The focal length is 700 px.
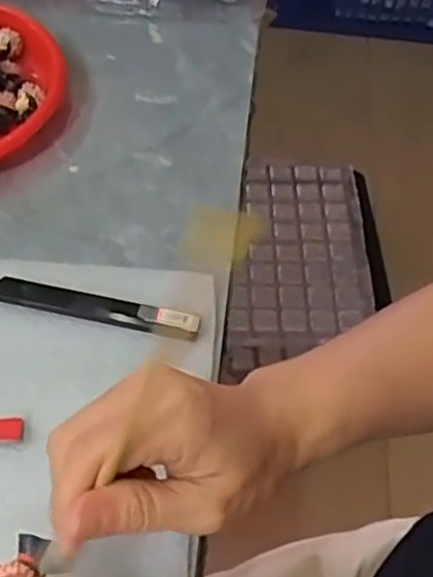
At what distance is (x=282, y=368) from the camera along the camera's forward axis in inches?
13.03

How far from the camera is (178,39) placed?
55.3 centimetres

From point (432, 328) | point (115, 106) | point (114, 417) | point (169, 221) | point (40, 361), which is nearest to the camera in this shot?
point (114, 417)

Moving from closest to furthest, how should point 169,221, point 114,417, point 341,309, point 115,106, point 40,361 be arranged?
point 114,417, point 40,361, point 169,221, point 115,106, point 341,309

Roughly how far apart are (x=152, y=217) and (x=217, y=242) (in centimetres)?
4.6

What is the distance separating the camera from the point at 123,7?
22.46 inches

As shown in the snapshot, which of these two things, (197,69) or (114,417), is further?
(197,69)

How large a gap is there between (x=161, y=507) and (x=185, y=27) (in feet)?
1.385

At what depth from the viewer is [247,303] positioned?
120.3 cm

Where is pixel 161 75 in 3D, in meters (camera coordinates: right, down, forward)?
(-0.042, -0.162, 0.537)

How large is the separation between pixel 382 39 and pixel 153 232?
1706 millimetres

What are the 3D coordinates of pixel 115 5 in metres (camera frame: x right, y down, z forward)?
(-0.082, -0.229, 0.570)

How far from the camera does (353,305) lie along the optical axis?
47.87 inches

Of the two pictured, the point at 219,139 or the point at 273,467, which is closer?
the point at 273,467

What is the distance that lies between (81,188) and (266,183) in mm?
911

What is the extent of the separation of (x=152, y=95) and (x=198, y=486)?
340mm

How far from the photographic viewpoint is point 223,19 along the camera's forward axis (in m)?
0.575

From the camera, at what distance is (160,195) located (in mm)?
463

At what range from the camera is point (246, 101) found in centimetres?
51.4

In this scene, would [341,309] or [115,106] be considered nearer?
[115,106]

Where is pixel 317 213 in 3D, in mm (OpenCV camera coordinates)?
(187, -139, 1323)

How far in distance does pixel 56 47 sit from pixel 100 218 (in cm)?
14.8

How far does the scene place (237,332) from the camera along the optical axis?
1181 millimetres
